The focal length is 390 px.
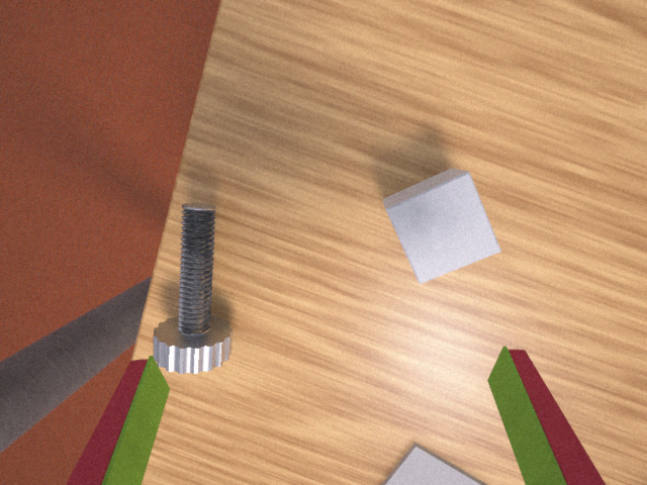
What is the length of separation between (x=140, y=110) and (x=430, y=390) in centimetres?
117.6

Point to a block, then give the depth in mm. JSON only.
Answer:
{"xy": [442, 224], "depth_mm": 158}

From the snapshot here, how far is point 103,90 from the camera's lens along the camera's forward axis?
112.4 cm

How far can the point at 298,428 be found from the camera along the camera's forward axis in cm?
22.8

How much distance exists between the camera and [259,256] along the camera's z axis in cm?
20.7

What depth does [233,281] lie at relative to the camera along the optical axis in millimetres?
212

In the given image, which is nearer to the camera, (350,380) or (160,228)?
(350,380)

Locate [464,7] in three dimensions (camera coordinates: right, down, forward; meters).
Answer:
(0.061, -0.102, 0.171)

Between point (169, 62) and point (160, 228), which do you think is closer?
point (169, 62)

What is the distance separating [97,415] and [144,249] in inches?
25.75

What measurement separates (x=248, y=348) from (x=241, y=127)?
0.118 m

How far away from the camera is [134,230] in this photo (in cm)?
121.0

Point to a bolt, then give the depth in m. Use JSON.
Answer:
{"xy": [194, 327], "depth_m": 0.191}

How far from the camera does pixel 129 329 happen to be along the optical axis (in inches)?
25.99

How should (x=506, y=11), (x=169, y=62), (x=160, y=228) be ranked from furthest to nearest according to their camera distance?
(x=160, y=228) → (x=169, y=62) → (x=506, y=11)

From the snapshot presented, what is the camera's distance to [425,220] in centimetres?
15.8

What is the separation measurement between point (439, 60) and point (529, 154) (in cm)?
6.0

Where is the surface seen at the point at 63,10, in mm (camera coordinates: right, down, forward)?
(-720, -642, 1087)

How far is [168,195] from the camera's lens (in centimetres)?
117.3
